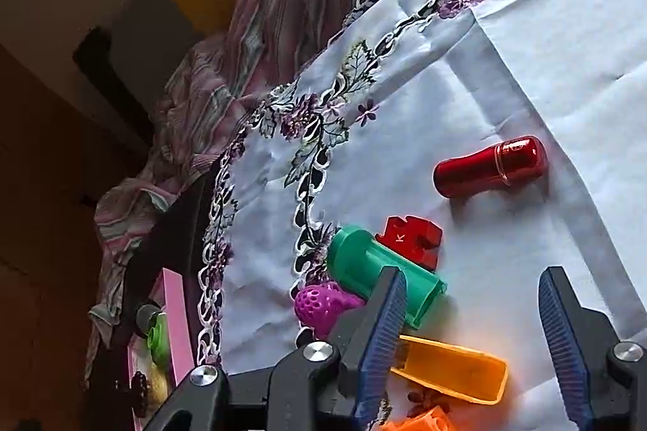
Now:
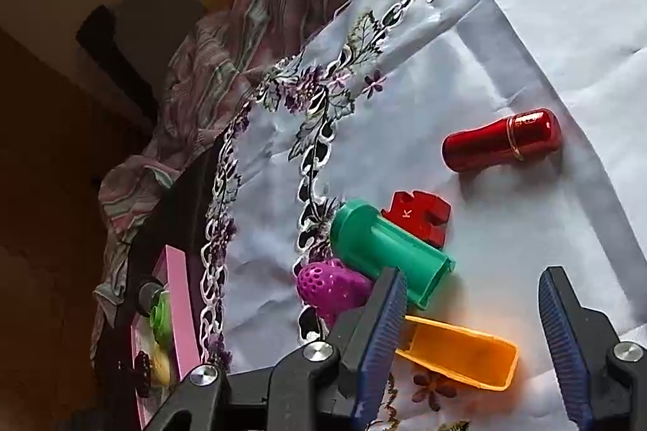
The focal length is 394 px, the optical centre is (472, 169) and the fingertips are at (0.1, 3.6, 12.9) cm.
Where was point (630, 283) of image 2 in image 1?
[614, 300]
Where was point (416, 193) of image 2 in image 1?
[409, 218]
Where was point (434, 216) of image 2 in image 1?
[426, 240]
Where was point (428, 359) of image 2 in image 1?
[422, 376]
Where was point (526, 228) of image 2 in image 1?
[514, 250]
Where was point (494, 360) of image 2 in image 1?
[486, 376]
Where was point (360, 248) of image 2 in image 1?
[356, 272]
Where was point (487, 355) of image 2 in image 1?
[478, 371]
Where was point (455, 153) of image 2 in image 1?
[446, 179]
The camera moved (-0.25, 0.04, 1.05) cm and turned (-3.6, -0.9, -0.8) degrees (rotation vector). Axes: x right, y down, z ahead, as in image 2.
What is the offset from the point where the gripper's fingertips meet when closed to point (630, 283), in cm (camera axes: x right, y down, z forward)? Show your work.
Match in image 1: (614, 300)
Lens distortion: too large to triangulate
Depth by eye ~ 17.1 cm
Right of the camera ~ 7.5 cm
Down from the camera ~ 5.4 cm
From the fingertips = (right, down, depth) - fingertips = (7.5, 5.4, 17.1) - (0.1, 3.6, 12.9) = (7.4, 1.8, 4.2) cm
Between the fingers? no
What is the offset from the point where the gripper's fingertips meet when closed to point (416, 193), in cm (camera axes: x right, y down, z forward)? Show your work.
Match in image 1: (409, 218)
Lens distortion: small
Without the rotation = (409, 218) rotated by (3.6, 0.9, 0.8) degrees = (415, 192)
Shift in x = 415 - 416 = -1 px, too small to triangulate
Depth by eye ~ 24.8 cm
Right of the camera = (x - centre x) * depth / focal length = (416 - 472) * 24.8 / 394 = -3.5 cm
Down from the camera = (y - centre y) * depth / focal length = (193 - 169) * 24.8 / 394 = 1.5 cm
From the fingertips = (right, down, depth) - fingertips = (-3.5, 1.5, 24.8) - (0.1, 3.6, 12.9) = (-3.6, -2.1, 11.9) cm
Between the fingers? no
